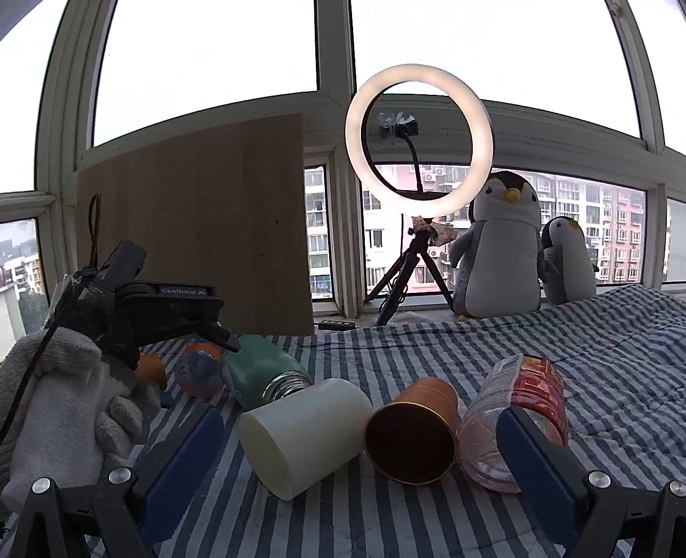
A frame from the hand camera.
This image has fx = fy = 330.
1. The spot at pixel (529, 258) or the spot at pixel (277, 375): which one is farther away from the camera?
spot at pixel (529, 258)
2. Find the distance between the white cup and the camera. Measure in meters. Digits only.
0.21
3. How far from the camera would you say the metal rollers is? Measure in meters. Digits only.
Not in view.
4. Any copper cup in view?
Yes.
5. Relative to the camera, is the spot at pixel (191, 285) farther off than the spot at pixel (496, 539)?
Yes.
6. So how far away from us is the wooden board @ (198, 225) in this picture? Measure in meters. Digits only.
0.57
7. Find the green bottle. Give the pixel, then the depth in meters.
(261, 377), 0.30 m
